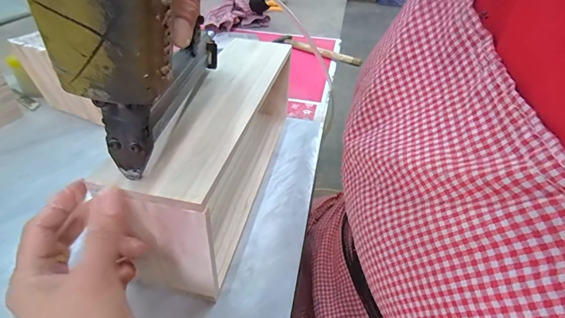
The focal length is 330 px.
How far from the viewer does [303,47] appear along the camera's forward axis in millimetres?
834

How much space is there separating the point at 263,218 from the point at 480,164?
10.97 inches

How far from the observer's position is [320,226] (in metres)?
0.402

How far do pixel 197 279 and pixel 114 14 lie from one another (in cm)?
21.6

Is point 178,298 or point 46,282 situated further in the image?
point 178,298

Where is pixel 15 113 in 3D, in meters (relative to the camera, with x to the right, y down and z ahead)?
(-0.413, -0.070, 0.510)

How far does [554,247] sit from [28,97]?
719 millimetres

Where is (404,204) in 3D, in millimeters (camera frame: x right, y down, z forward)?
(60, 22, 162)

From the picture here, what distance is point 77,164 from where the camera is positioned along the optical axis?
1.442ft

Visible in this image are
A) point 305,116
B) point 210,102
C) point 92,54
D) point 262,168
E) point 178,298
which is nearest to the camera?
point 92,54

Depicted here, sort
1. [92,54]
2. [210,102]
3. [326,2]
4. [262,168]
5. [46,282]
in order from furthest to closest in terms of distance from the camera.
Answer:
[326,2] → [262,168] → [210,102] → [46,282] → [92,54]

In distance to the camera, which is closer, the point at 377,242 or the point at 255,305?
the point at 377,242

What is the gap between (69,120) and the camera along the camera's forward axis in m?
0.517

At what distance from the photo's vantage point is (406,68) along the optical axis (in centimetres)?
19.3

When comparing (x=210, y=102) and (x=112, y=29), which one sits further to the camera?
(x=210, y=102)

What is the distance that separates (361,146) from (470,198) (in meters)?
0.078

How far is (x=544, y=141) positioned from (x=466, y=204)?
35 millimetres

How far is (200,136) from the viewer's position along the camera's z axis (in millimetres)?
287

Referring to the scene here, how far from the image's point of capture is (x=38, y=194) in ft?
1.294

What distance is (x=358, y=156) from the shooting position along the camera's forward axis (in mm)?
202

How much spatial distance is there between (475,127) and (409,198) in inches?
1.70

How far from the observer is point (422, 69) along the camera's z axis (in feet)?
0.611

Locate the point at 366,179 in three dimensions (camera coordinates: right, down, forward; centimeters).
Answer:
(5.0, 1.2, 19.6)
